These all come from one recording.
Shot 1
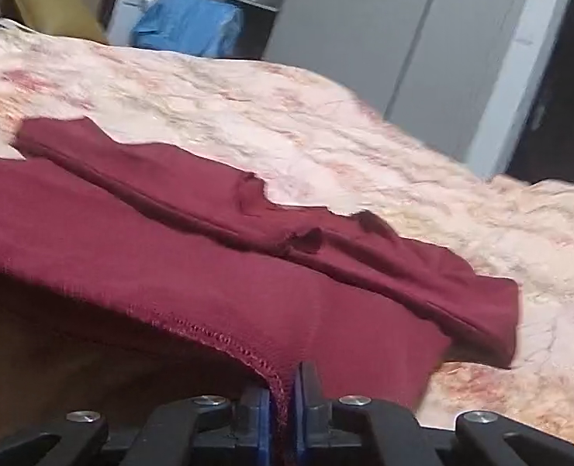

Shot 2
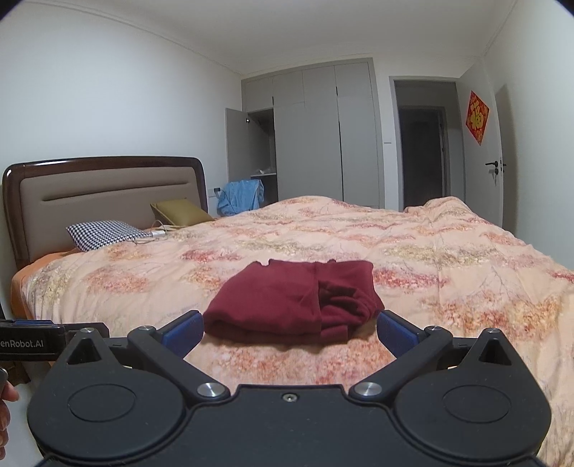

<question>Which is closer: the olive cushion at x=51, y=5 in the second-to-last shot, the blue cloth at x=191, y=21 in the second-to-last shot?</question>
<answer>the olive cushion</answer>
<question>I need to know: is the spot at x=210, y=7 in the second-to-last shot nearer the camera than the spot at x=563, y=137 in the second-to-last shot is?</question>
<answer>yes</answer>
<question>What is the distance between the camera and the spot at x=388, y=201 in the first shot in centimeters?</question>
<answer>85 cm</answer>
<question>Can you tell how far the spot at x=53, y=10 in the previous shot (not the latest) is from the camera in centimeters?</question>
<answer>188 cm</answer>
